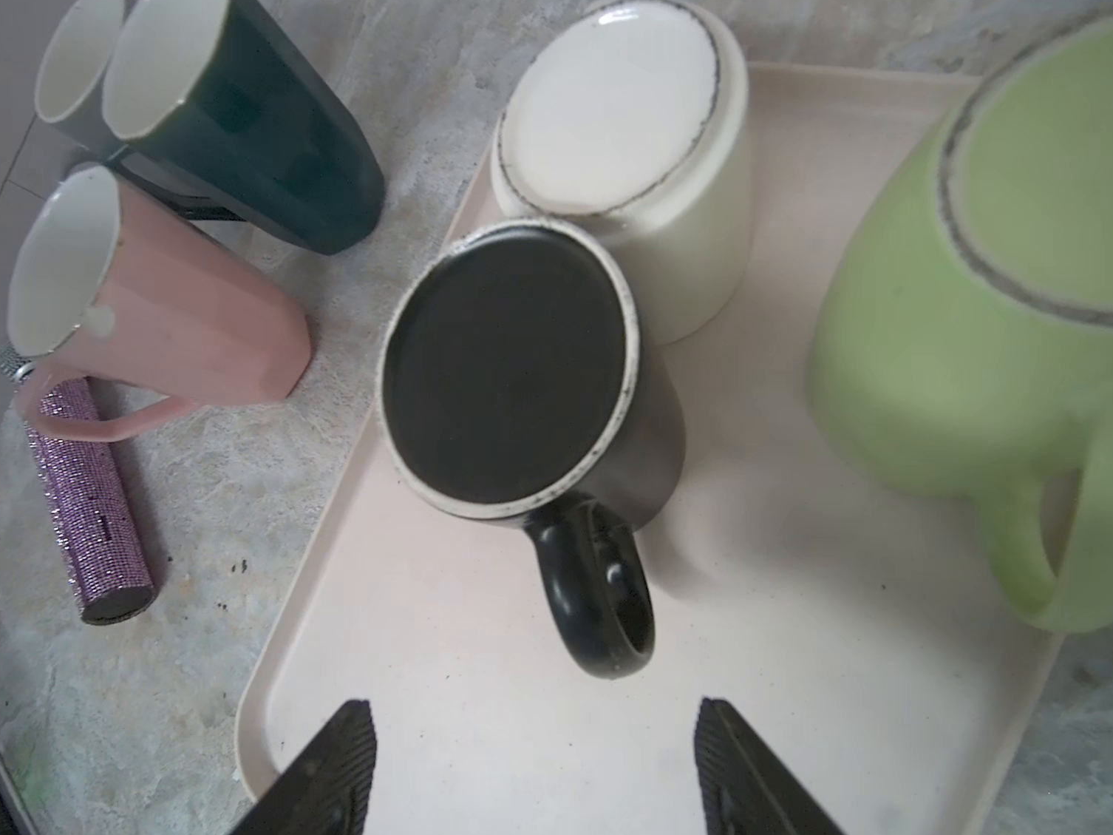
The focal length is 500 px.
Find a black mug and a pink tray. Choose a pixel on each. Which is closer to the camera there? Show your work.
Black mug: pixel (529, 402), depth ≈ 12.9 cm
Pink tray: pixel (834, 615), depth ≈ 17.2 cm
Depths: 12.9 < 17.2
Answer: black mug
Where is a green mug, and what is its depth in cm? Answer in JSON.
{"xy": [1041, 319], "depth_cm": 8.3}
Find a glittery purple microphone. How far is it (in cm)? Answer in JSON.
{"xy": [110, 581], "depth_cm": 29.7}
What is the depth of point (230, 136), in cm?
21.8
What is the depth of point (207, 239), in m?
0.24
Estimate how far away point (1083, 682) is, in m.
0.15
